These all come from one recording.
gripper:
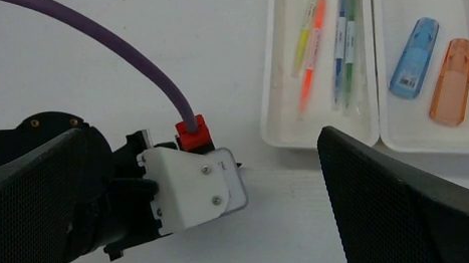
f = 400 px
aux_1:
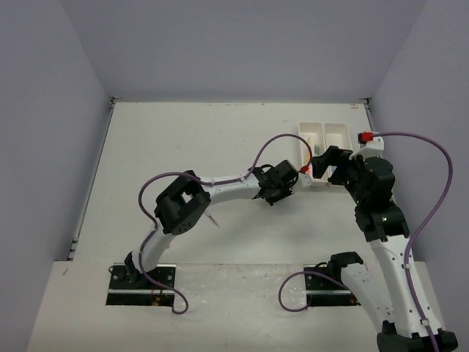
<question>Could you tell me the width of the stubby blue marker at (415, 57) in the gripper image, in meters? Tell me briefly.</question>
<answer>The stubby blue marker at (415, 57) in the gripper image: about 0.026 meters.</answer>
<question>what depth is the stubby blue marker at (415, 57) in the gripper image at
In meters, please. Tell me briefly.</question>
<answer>About 0.377 meters.</answer>
